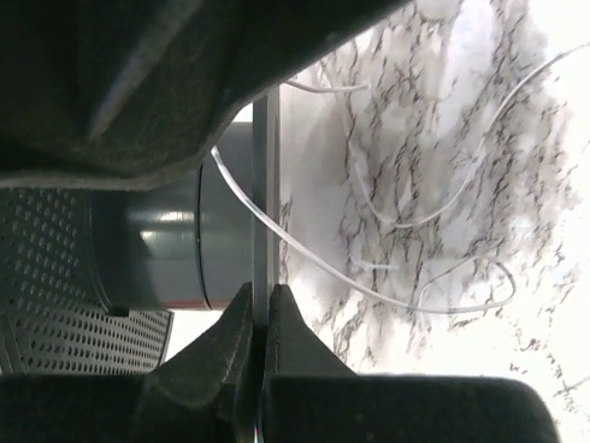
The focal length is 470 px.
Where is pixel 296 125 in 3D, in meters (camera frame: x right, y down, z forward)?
(0.001, -0.064, 0.318)

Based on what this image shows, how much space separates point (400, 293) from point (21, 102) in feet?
0.856

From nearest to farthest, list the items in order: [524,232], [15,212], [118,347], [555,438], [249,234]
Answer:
[555,438], [15,212], [249,234], [118,347], [524,232]

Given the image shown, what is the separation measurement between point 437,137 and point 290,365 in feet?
0.692

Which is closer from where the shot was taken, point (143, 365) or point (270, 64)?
point (270, 64)

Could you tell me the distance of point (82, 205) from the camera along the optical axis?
155 millimetres

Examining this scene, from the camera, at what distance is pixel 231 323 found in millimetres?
104

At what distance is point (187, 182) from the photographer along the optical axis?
162 millimetres

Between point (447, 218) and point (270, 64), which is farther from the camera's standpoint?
point (447, 218)

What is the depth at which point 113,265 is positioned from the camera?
6.55 inches

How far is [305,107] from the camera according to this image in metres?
0.313

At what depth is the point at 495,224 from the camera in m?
0.249

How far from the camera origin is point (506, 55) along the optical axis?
24.0cm

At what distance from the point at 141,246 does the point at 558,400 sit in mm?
217

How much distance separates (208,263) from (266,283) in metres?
0.062

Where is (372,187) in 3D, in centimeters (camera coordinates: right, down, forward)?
(4.7, -2.1, 28.9)

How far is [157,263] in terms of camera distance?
0.166m

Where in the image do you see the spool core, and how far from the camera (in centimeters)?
(169,238), 16.3 centimeters
